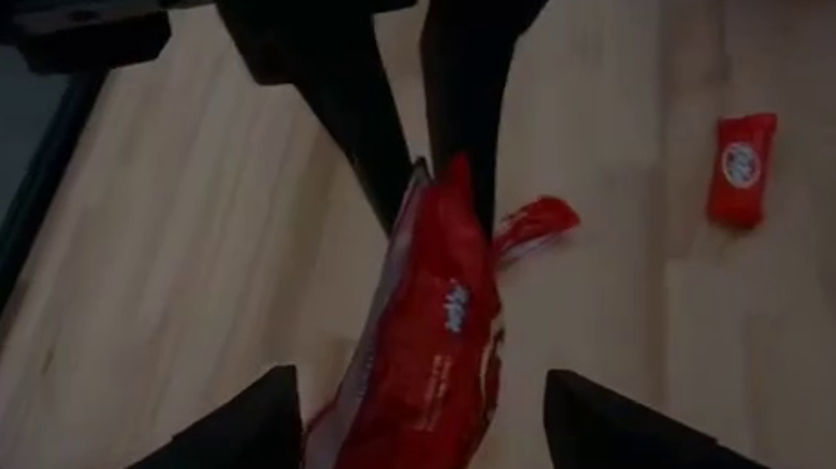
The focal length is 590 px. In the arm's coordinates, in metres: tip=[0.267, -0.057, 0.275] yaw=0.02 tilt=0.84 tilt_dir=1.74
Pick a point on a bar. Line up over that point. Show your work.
Bar: pixel (415, 380)
Going straight down, the gripper lands at: (433, 404)
Gap right in the picture ≈ -0.004 m
Gap up in the picture ≈ 0.004 m
Picture right, in the arm's axes = (cos(yaw), sin(yaw)) = (cos(0.02), sin(0.02)) = (1.000, 0.020)
Picture up, in the arm's axes = (-sin(yaw), cos(yaw)) = (-0.020, 1.000)
Move = gap right × picture right + gap up × picture up = -0.004 × (1.000, 0.020) + 0.004 × (-0.020, 1.000) = (-0.004, 0.004) m
New position = tip + move = (0.267, -0.057) + (-0.004, 0.004) = (0.263, -0.053) m
Length of the move = √((-0.004)² + 0.004²) = 0.006 m
Lined up already (within 0.02 m)? 0.006 < 0.02, so yes
